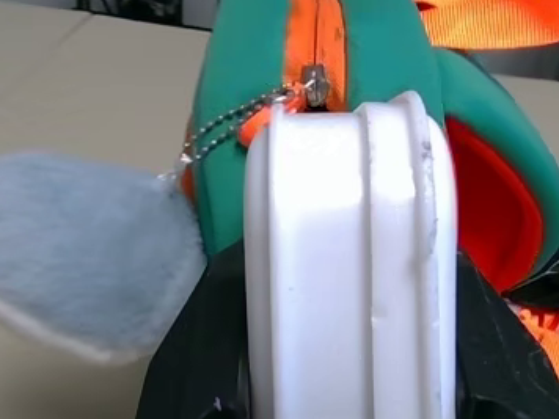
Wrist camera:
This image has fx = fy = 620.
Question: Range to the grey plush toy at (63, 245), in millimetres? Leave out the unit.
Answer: 192

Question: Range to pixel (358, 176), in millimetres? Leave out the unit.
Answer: 84

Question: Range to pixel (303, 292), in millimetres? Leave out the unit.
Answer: 82

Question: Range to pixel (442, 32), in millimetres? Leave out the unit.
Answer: 220

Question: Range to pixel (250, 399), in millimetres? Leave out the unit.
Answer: 85

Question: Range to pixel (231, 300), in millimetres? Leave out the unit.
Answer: 96

